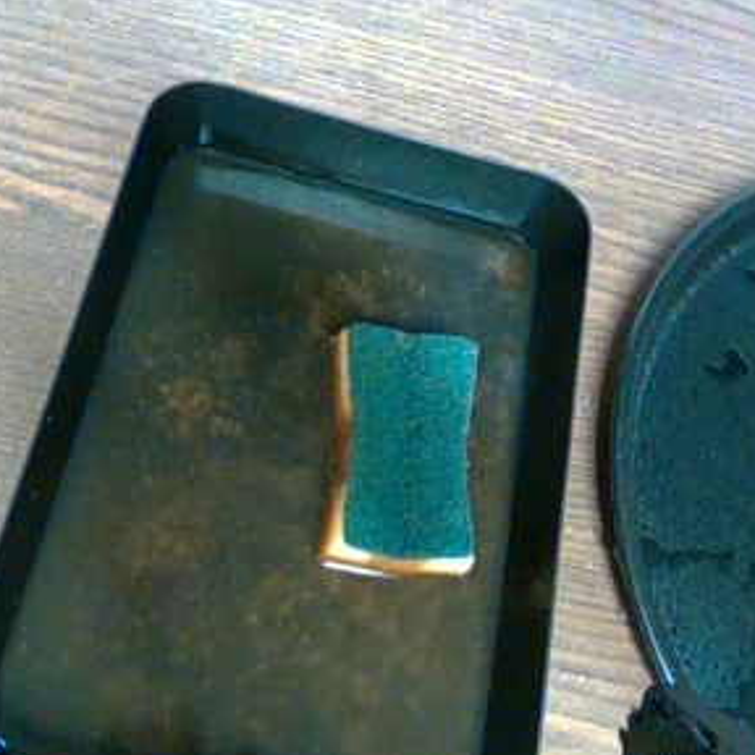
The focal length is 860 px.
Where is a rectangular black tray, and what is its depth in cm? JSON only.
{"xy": [211, 685], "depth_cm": 30.3}
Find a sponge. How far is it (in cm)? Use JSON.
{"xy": [397, 522], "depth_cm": 30.6}
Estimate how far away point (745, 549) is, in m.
0.350
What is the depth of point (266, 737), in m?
0.299
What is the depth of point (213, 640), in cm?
30.8
